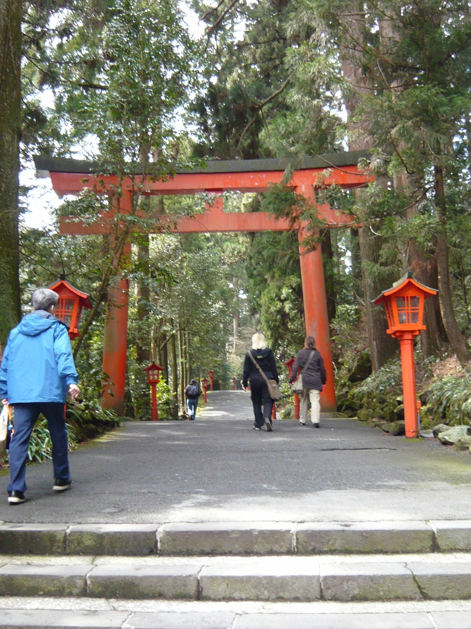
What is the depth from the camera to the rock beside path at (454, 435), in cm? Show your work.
Edges: (441, 442), (468, 426)
Real span parallel to the image plane ≈ 38.6 cm
Span in the image = √((468 - 441)² + (442 - 426)²) = 31 px
Focal length ≈ 600 px
Distance from the camera = focal length × real span / span in the image = 600 × 38.6 / 31 = 747.1 cm
